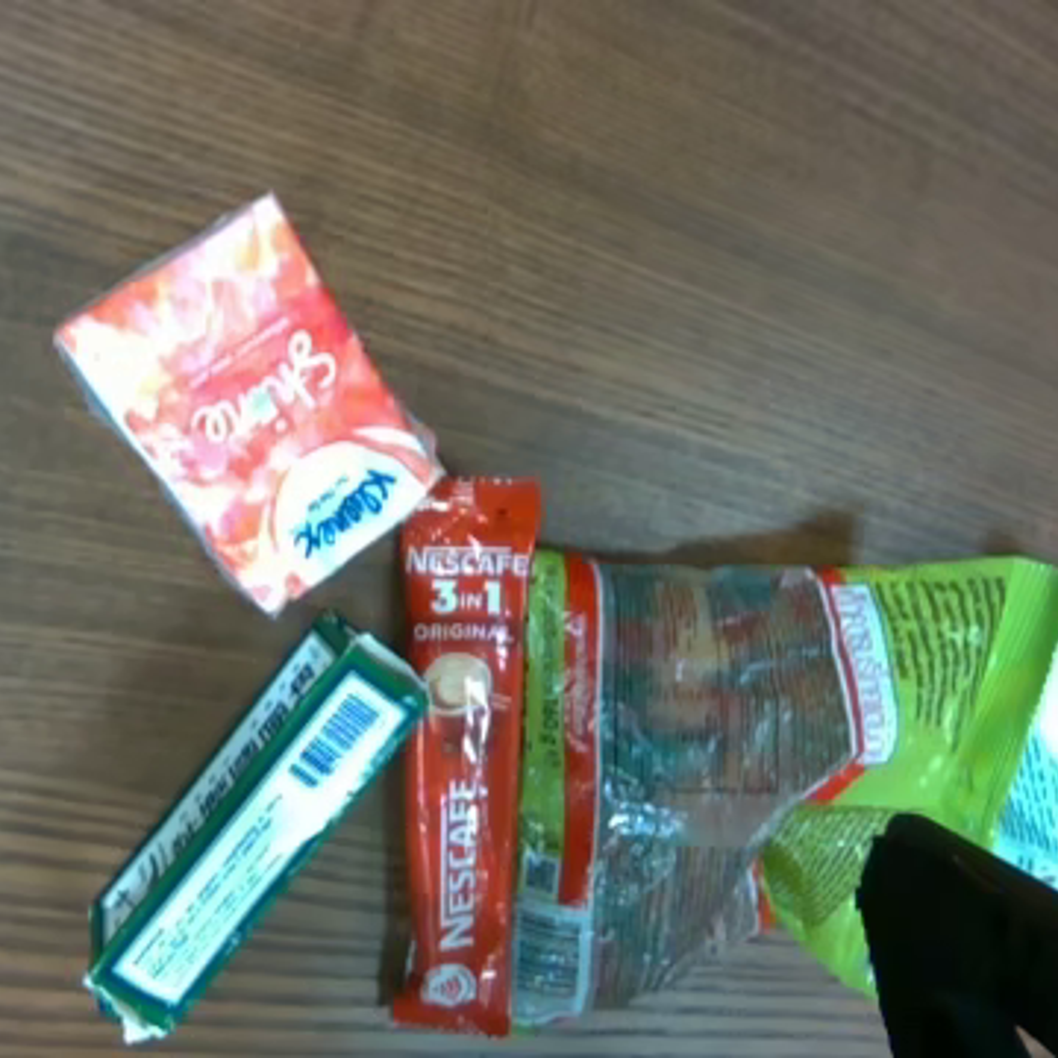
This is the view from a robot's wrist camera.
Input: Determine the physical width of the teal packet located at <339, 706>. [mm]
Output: 32 millimetres.
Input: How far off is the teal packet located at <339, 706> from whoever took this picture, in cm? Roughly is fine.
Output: 21 centimetres.
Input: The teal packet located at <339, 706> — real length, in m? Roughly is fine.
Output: 0.10 metres.
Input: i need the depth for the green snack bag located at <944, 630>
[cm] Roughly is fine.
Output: 26 centimetres.
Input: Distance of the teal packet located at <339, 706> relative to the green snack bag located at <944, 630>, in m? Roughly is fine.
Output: 0.17 metres.
